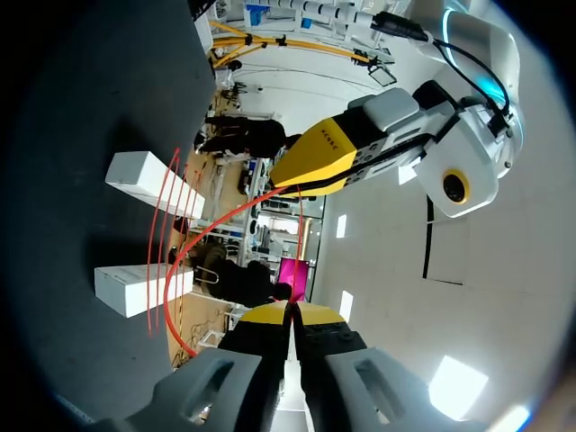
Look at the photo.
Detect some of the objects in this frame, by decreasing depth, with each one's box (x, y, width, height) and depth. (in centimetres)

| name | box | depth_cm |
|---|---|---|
| magenta monitor screen | [277, 257, 32, 45] | 226.4 |
| white rectangular block | [105, 151, 99, 68] | 22.4 |

